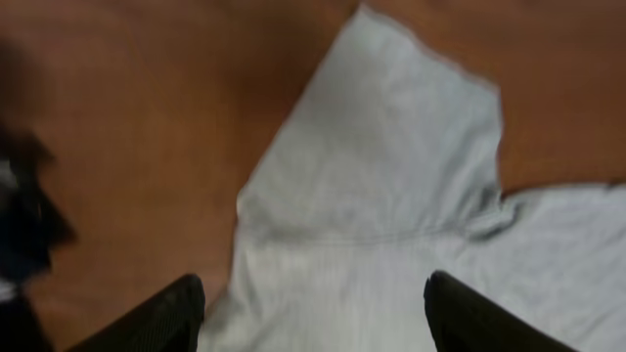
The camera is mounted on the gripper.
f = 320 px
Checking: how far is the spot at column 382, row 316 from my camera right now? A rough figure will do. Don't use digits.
Twenty-six centimetres

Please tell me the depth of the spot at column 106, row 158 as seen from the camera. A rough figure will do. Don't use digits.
Twenty-four centimetres

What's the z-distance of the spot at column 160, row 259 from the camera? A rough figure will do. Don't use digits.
Twenty-four centimetres

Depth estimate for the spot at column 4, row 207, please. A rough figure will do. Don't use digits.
Twenty centimetres

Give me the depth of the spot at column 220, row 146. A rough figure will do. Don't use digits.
Twenty-five centimetres

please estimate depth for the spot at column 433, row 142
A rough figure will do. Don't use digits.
Twenty-eight centimetres

